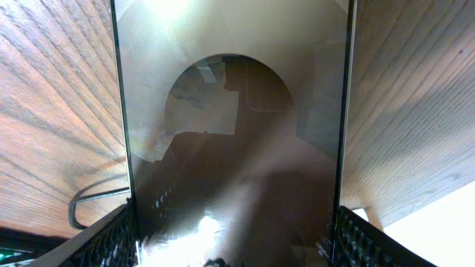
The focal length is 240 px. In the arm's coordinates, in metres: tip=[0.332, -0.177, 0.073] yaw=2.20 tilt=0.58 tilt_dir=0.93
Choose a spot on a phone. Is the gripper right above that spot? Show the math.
Phone: at (234, 66)
Where the gripper would land: (237, 219)
Gap right in the picture ≈ 0.007 m
Gap up in the picture ≈ 0.040 m
Picture right, in the arm's axes = (cos(yaw), sin(yaw)) = (cos(2.20), sin(2.20)) = (-0.589, 0.808)
Picture up, in the arm's axes = (-sin(yaw), cos(yaw)) = (-0.808, -0.589)
Move = gap right · picture right + gap up · picture up = 0.007 · (-0.589, 0.808) + 0.040 · (-0.808, -0.589) = (-0.036, -0.018) m
Target = tip + move = (0.332, -0.177) + (-0.036, -0.018) = (0.296, -0.195) m
Length of the move = √((-0.036)² + (-0.018)²) = 0.040 m
Lined up (within 0.02 m)? 0.040 ≥ 0.02, so no
